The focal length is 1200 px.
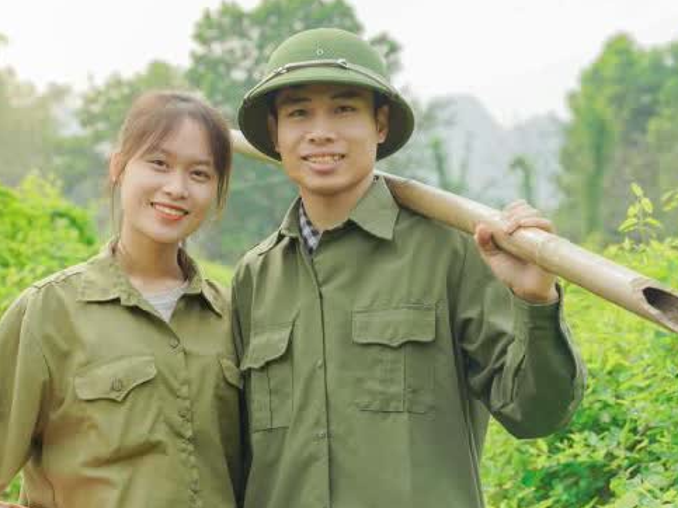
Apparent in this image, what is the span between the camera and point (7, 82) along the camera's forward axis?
155 feet

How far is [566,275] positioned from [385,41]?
138 feet

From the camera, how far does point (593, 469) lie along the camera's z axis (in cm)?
426

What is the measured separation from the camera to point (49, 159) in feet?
157

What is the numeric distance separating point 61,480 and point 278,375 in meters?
0.51

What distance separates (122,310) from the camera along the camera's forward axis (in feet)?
8.51

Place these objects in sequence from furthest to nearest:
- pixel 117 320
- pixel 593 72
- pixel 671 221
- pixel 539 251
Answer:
pixel 593 72 → pixel 671 221 → pixel 117 320 → pixel 539 251

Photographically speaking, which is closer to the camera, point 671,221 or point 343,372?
point 343,372

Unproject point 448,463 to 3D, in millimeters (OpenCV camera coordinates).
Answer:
(227, 435, 2487)

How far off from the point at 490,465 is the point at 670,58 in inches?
2099

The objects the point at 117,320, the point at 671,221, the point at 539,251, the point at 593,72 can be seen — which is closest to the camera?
the point at 539,251

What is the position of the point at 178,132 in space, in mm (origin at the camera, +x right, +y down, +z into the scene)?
(-356, -270, 2674)

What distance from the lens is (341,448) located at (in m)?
2.47

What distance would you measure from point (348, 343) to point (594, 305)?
9.56ft

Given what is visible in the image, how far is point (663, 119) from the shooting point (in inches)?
1738

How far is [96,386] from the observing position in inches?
97.6

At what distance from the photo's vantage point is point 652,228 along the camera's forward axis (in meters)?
4.83

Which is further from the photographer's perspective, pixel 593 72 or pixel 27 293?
pixel 593 72

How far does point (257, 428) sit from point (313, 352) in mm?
212

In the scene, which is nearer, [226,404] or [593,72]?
[226,404]

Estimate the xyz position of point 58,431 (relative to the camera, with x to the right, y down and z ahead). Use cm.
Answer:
(-60, 38, 252)

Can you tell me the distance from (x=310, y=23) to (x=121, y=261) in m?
42.2

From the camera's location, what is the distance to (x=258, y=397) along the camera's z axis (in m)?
2.60
